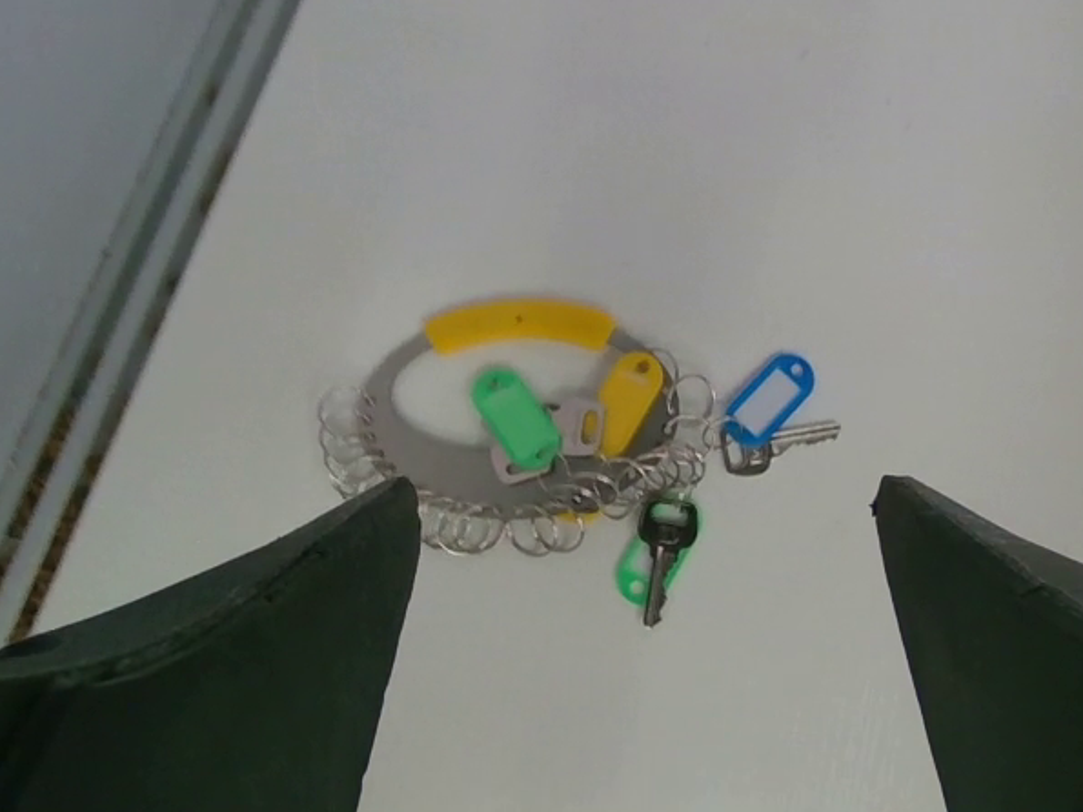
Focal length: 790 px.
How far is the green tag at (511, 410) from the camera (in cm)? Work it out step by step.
True span ≈ 4.9 cm
Opposite edges: (486, 372), (548, 465)
Span in the image = sqrt((548 - 486)^2 + (465 - 372)^2) = 112 px
Depth = focal length * true span / span in the image = 790 * 4.9 / 112 = 34.6 cm
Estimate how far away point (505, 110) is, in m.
0.363
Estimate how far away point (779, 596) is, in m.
0.326
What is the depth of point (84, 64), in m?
0.330
